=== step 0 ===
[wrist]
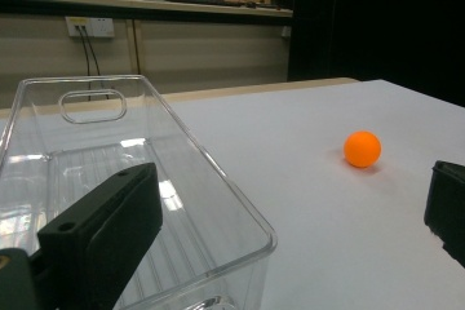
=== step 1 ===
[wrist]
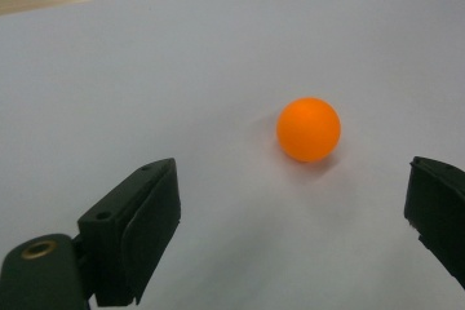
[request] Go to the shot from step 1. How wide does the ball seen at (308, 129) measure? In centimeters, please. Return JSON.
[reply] {"result_cm": 3.8}
